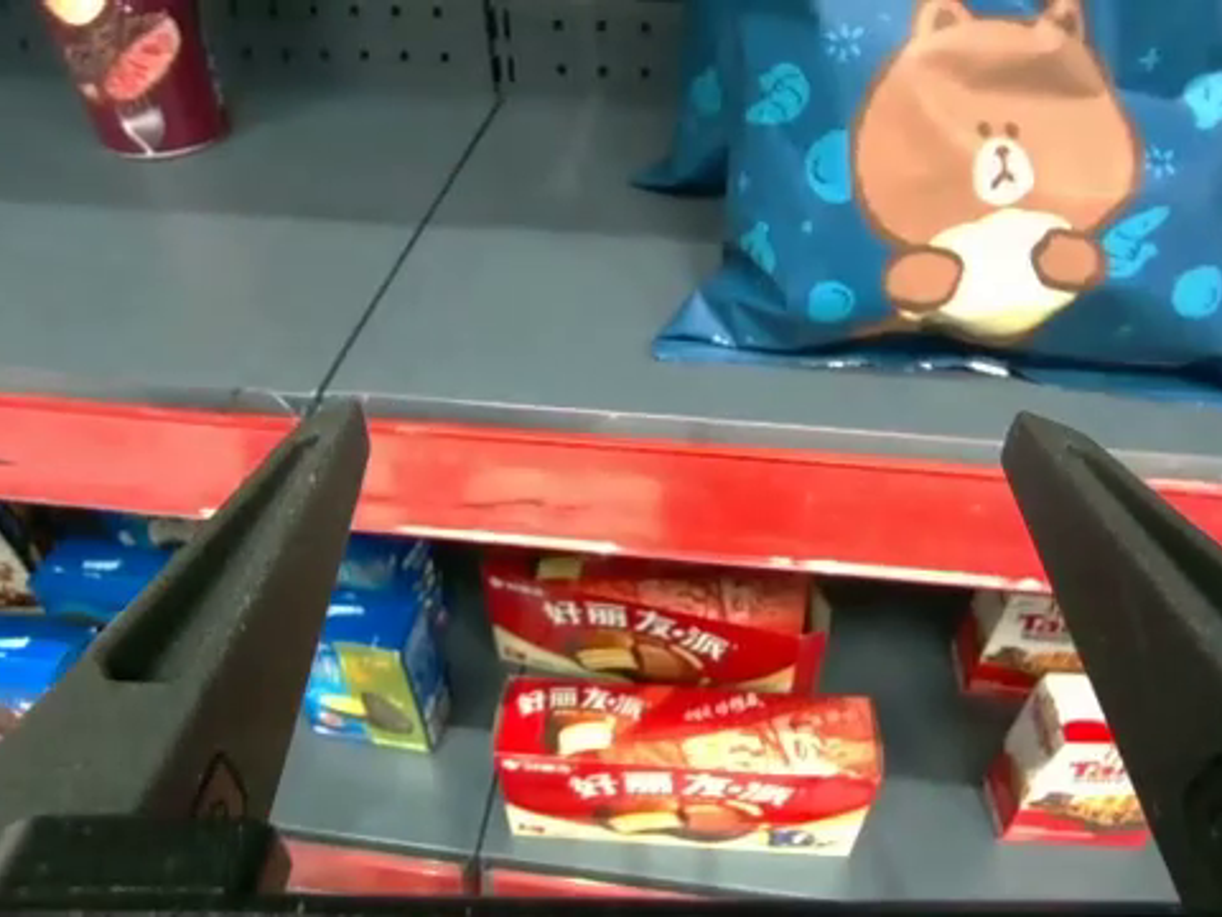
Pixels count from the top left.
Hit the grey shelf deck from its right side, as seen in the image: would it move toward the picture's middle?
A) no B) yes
B
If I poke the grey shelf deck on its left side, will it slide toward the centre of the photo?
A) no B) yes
A
